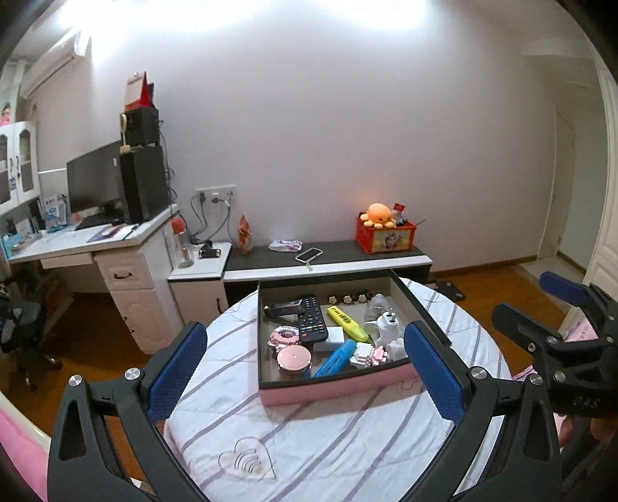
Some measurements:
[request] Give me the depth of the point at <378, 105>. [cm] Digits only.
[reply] 115.7
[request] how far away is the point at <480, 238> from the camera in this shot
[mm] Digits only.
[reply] 1676
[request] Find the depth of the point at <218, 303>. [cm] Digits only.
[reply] 115.6
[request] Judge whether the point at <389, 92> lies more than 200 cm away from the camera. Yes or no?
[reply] no
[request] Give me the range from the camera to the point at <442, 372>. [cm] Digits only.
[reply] 7.1
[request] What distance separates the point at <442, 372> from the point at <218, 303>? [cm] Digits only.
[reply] 120.8
